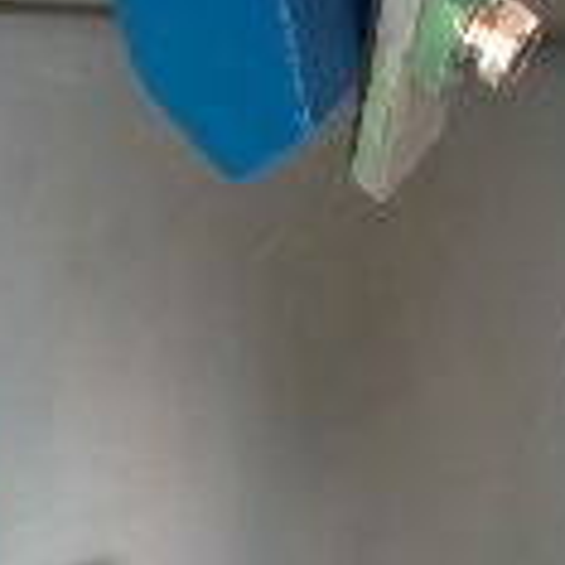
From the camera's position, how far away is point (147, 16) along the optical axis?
136 mm

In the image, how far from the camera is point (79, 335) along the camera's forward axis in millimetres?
298

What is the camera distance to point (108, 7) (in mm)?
359

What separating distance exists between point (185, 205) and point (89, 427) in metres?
0.081

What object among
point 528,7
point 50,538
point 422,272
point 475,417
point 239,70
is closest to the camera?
point 239,70

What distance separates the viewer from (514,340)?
1.006 ft

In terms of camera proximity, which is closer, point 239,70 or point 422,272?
point 239,70

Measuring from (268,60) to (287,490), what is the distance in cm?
18.3

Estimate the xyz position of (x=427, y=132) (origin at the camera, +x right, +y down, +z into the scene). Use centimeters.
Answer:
(2.5, -1.9, 13.1)

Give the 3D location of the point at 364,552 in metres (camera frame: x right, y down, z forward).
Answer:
(0.028, 0.070, 0.274)

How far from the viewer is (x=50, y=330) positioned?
0.298 metres

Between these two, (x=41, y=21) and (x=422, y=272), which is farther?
(x=41, y=21)

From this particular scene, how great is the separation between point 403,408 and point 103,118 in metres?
0.161

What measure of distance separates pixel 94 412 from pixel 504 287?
0.550 ft

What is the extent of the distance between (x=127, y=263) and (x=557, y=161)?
0.190 meters

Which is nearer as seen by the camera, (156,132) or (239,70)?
(239,70)

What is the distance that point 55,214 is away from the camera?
0.317 meters

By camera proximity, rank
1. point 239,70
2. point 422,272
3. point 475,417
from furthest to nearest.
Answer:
point 422,272, point 475,417, point 239,70

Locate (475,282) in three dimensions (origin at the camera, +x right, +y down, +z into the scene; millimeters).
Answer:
(78, -1, 316)

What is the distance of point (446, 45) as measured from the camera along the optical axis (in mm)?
107

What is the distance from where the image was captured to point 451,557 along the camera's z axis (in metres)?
0.275

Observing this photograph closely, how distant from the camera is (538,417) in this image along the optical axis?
29.6 centimetres
